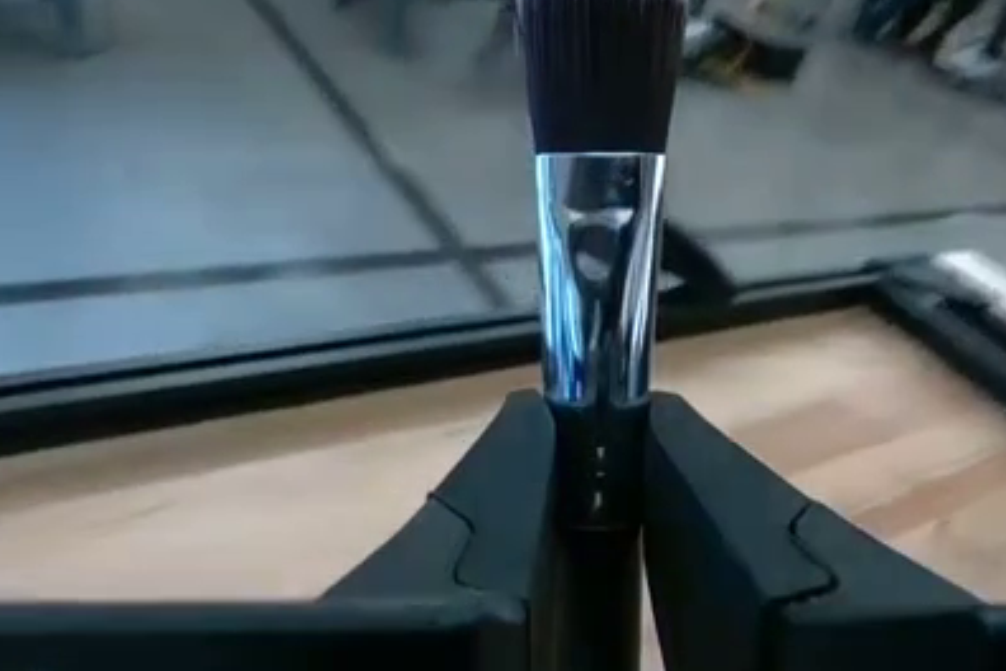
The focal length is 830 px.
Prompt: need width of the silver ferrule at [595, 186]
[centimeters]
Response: I'd put it at 1.3 centimeters.

